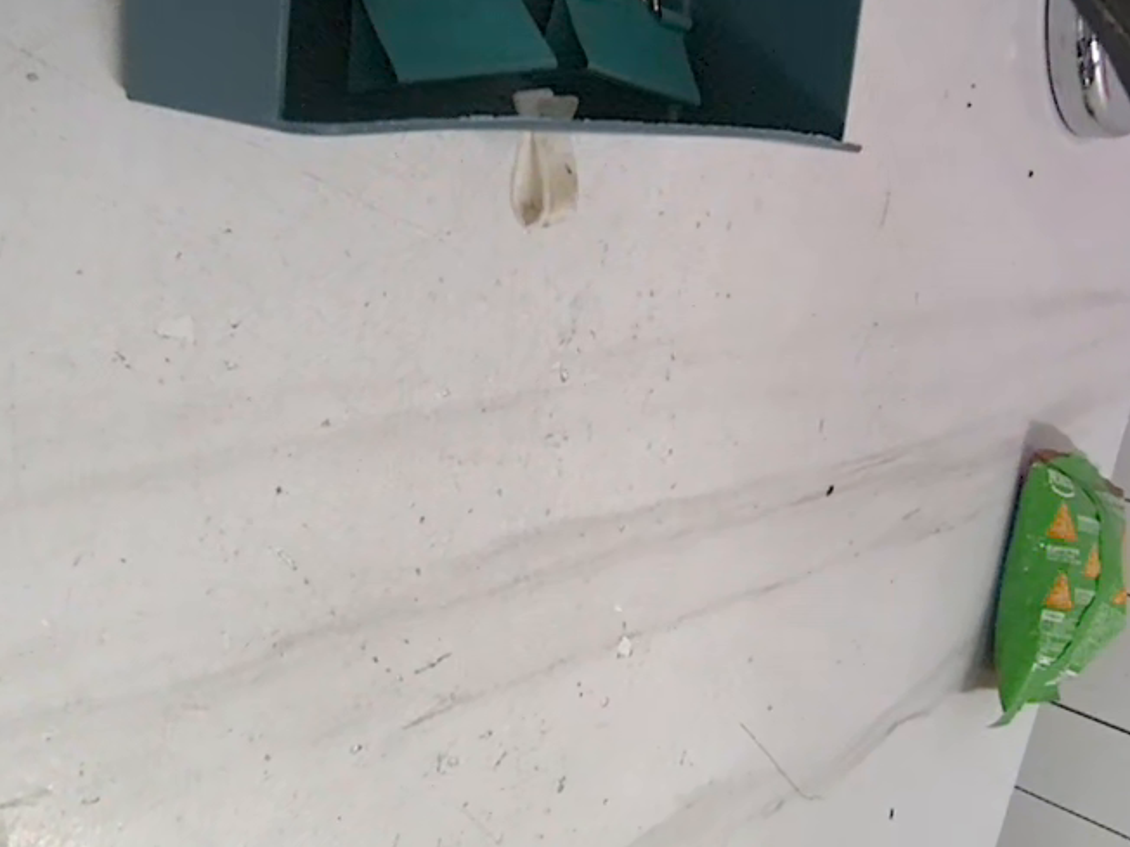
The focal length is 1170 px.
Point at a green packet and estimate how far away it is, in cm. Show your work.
Location: (1065, 594)
Endpoints: (1052, 700), (1077, 452)
Size in pixels = sqrt((1077 - 1052)^2 + (700 - 452)^2) = 249 px
Actual size ≈ 13.6 cm
Depth = focal length * actual size / size in pixels = 1170 * 13.6 / 249 = 63.9 cm
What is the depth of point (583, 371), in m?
0.36
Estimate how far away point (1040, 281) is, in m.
0.61
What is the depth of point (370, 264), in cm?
29.5
